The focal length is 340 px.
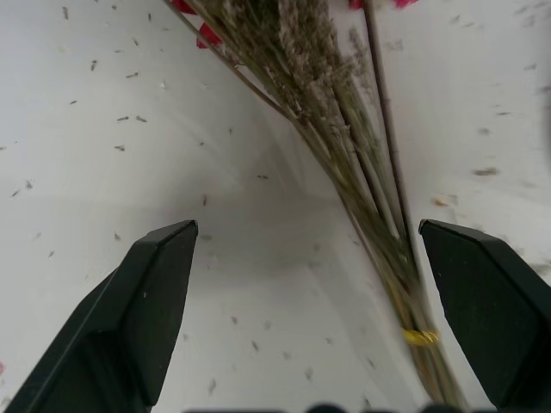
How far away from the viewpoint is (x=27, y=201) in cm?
12.0

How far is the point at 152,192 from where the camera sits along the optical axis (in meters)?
0.124

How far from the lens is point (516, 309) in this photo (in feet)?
0.211

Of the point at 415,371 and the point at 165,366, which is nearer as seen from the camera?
the point at 165,366

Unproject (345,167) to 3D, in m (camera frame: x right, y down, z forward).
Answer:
(0.026, -0.015, 0.125)

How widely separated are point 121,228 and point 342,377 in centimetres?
10.1

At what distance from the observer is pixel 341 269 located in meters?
0.131

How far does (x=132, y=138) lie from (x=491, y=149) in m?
0.142

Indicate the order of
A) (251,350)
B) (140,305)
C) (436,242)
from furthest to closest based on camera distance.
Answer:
(251,350) > (436,242) > (140,305)

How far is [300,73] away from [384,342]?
10.5 cm

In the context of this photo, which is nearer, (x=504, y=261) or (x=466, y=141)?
(x=504, y=261)

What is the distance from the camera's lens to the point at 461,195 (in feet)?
0.445

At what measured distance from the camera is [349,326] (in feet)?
0.431

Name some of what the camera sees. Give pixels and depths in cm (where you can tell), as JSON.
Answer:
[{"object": "stems", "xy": [370, 197], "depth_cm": 12.9}, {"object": "yellow band", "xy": [419, 338]}]

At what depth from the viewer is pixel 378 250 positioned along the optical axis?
130 millimetres

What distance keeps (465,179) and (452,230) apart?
0.057m

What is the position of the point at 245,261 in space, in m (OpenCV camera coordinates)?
(-0.011, 0.020, 0.126)

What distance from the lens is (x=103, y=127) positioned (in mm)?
123
